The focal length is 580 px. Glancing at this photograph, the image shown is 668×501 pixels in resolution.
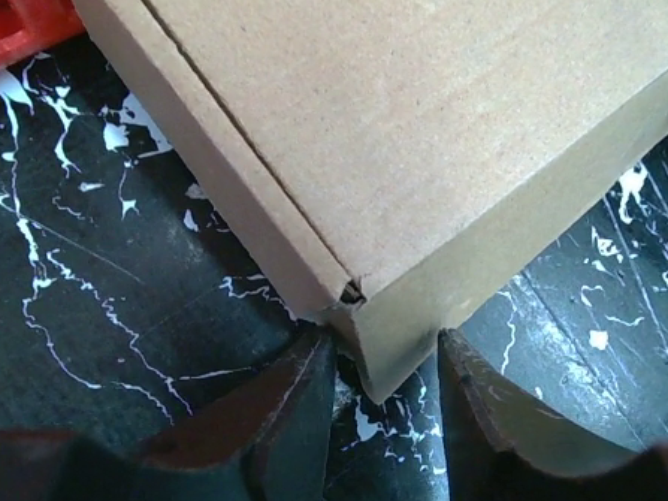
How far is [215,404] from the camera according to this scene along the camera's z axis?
0.096 meters

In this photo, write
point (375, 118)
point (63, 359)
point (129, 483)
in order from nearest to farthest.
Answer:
point (129, 483) < point (375, 118) < point (63, 359)

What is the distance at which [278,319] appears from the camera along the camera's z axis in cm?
15.6

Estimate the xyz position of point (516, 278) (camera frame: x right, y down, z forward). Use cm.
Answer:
(5.5, 0.9, 17.0)

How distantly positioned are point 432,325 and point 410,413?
0.089 ft

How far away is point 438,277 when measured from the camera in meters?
0.125

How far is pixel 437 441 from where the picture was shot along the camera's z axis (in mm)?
153

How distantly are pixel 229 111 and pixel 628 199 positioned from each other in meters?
0.136

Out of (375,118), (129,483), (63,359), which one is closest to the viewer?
(129,483)

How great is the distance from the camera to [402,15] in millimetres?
124

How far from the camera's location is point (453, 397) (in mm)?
120

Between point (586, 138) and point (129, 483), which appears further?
point (586, 138)

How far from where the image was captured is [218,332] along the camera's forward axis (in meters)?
0.153

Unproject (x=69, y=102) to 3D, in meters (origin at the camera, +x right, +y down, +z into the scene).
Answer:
(-0.070, -0.039, 0.163)

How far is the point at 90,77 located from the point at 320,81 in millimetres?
81

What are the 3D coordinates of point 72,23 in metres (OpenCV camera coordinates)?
(-0.063, -0.055, 0.150)

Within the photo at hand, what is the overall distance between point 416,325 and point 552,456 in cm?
6.9

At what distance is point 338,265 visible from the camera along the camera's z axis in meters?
0.110

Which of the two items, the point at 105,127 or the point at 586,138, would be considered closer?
the point at 586,138

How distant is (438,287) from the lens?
12.9cm

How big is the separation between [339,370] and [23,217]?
8.9 centimetres
